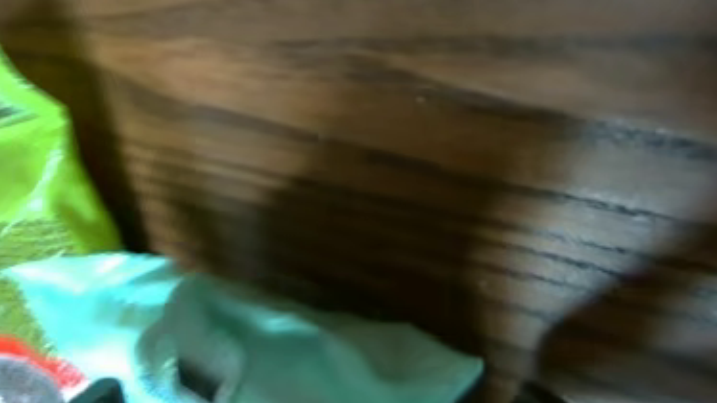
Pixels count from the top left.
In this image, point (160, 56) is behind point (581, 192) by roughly 2.7 centimetres.
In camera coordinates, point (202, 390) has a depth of 8.8 centimetres.
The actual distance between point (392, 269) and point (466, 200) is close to 2.2 centimetres.
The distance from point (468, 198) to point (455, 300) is 2.0 centimetres.
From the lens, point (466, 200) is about 9.2 centimetres away.
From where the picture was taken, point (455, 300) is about 10.3 centimetres away.
